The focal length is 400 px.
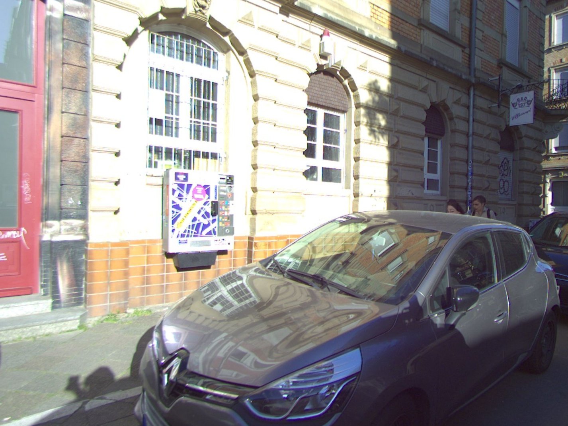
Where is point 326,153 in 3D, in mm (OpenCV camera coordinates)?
(833, -1106, 7571)

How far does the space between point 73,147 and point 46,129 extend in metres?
0.33

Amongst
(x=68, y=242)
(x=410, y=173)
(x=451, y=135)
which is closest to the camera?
(x=68, y=242)

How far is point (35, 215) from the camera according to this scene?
4.83m

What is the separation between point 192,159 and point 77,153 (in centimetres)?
151

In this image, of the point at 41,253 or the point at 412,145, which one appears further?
the point at 412,145

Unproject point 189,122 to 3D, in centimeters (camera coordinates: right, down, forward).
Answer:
(-132, -124, 570)

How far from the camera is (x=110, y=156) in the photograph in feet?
15.9

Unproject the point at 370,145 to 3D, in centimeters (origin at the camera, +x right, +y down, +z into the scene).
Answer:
(172, -127, 768)

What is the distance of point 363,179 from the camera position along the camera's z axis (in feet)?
25.0

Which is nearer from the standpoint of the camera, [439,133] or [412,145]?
[412,145]

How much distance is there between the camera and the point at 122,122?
5099 mm

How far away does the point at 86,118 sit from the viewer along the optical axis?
485cm

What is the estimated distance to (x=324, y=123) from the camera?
7.57 m

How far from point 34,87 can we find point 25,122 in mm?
408

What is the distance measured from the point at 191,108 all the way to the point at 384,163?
4.10 meters

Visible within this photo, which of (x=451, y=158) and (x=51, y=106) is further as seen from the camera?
(x=451, y=158)

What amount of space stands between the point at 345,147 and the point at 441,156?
350 centimetres

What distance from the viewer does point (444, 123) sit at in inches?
378

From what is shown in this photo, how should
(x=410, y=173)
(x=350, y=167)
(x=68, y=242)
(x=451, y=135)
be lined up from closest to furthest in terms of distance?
(x=68, y=242) → (x=350, y=167) → (x=410, y=173) → (x=451, y=135)

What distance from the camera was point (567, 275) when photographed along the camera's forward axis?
501cm

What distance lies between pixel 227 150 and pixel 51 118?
222 centimetres

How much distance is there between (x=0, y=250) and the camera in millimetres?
4668
